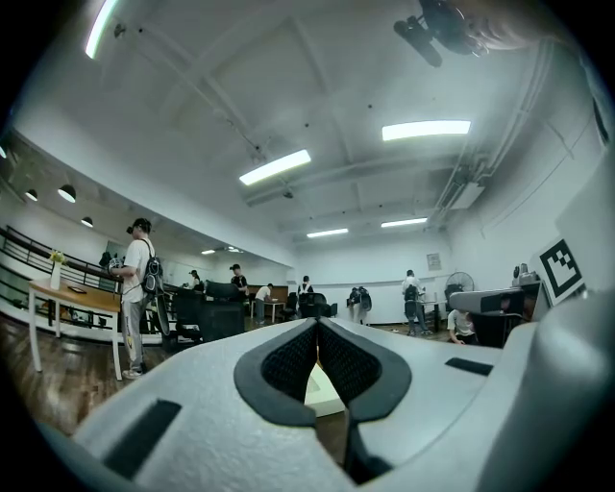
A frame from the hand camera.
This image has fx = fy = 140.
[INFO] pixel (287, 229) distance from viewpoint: 484 cm
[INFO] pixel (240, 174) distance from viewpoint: 296 cm
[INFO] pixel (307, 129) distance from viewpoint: 208 cm
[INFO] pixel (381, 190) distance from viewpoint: 320 cm
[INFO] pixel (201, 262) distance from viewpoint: 482 cm
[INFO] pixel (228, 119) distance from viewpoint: 128 cm
